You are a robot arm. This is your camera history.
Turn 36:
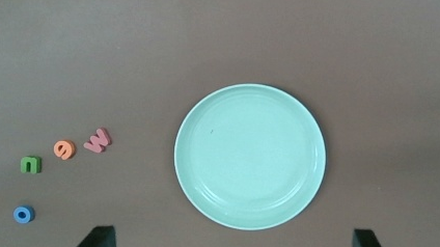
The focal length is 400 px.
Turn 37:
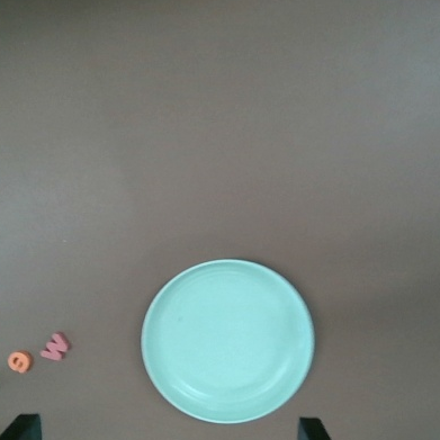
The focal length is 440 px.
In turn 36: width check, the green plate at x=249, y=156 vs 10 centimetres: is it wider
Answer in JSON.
{"result": true}

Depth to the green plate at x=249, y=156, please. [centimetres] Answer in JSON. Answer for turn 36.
{"result_cm": 54.6}

